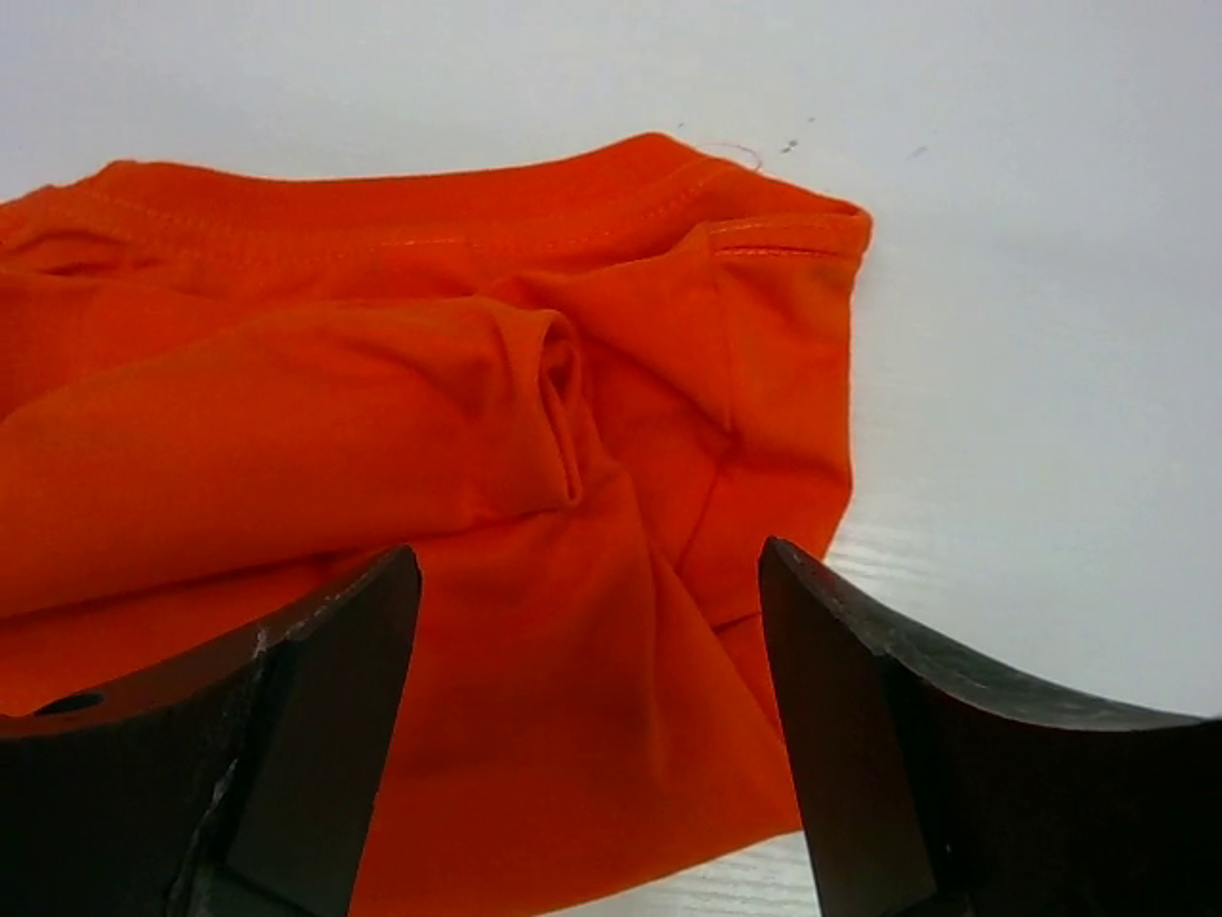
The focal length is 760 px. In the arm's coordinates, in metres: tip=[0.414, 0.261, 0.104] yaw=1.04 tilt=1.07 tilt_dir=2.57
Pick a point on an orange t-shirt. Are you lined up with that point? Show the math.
Orange t-shirt: at (562, 377)
Where the gripper would land if it went straight down: (579, 575)
Gap right in the picture ~ -0.005 m
Gap up in the picture ~ 0.052 m
Picture right, in the arm's axes = (cos(yaw), sin(yaw)) = (cos(1.04), sin(1.04)) = (0.506, 0.862)
Picture up, in the arm's axes = (-sin(yaw), cos(yaw)) = (-0.862, 0.506)
Move = gap right * picture right + gap up * picture up = -0.005 * (0.506, 0.862) + 0.052 * (-0.862, 0.506) = (-0.047, 0.022) m
Target = tip + move = (0.414, 0.261) + (-0.047, 0.022) = (0.367, 0.283) m
Length of the move = sqrt((-0.047)**2 + 0.022**2) = 0.052 m
Lined up (within 0.02 m)? 0.052 >= 0.02, so no
